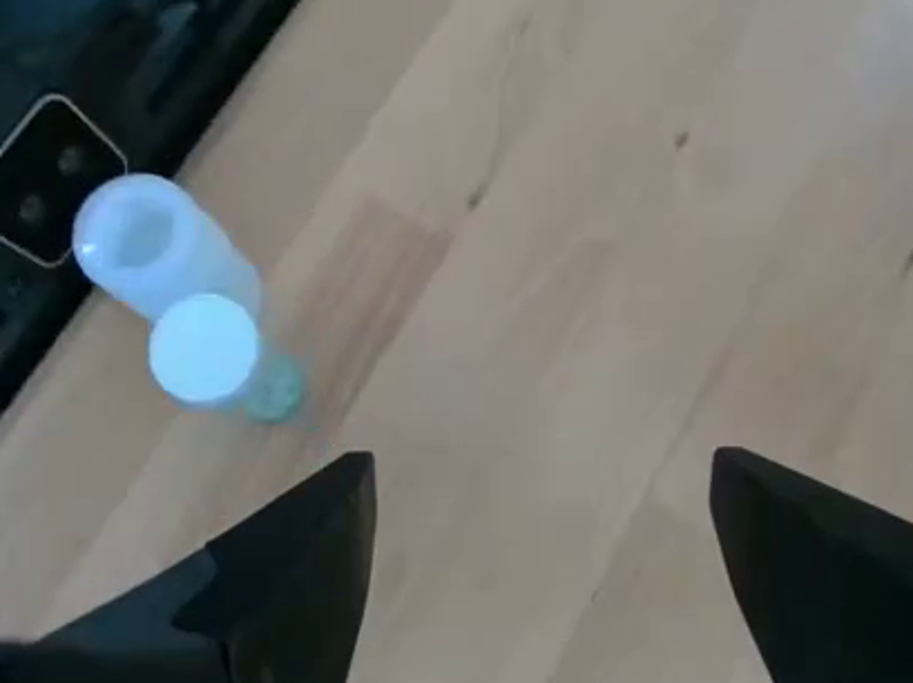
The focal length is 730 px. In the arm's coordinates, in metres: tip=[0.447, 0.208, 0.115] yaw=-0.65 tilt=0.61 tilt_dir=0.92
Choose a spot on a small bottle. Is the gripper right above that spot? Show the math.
Small bottle: pixel (224, 371)
Where the gripper would land: (519, 514)
Gap right in the picture ≈ -0.073 m
Gap up in the picture ≈ 0.030 m
Picture right, in the arm's axes = (cos(yaw), sin(yaw)) = (cos(-0.65), sin(-0.65)) = (0.796, -0.605)
Picture up, in the arm's axes = (-sin(yaw), cos(yaw)) = (0.605, 0.796)
Move = gap right · picture right + gap up · picture up = -0.073 · (0.796, -0.605) + 0.030 · (0.605, 0.796) = (-0.040, 0.068) m
Goal = tip + move = (0.447, 0.208) + (-0.040, 0.068) = (0.407, 0.276) m
Length of the move = √((-0.040)² + 0.068²) = 0.079 m
Lined up (within 0.02 m)? 0.079 ≥ 0.02, so no
